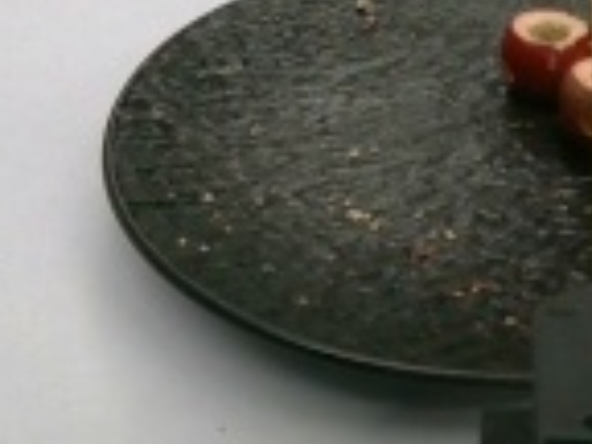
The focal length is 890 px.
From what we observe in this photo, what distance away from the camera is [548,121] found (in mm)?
271

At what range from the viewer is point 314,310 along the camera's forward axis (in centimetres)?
20.1

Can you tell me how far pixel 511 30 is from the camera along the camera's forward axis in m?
0.277

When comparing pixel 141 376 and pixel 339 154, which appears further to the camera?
pixel 339 154

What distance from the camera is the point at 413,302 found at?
0.207 metres

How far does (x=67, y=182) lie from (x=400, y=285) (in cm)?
11.2

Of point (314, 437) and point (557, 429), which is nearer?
point (557, 429)

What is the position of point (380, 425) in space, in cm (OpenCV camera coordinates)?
(1.9, 4.5, 19.7)

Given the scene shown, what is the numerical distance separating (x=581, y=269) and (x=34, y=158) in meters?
0.165

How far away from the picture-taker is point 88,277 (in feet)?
0.806

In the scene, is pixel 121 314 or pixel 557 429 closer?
pixel 557 429

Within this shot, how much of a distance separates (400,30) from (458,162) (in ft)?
0.235

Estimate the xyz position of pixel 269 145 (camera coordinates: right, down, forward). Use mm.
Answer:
(-6, -21, 263)

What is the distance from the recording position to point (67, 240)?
259 millimetres

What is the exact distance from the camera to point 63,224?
0.867 feet

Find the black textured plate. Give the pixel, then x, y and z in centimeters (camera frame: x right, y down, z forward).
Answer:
(330,170), at (1.1, -1.4, 25.5)

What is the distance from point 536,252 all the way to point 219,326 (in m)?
0.081

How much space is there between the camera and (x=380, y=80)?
29.1 centimetres
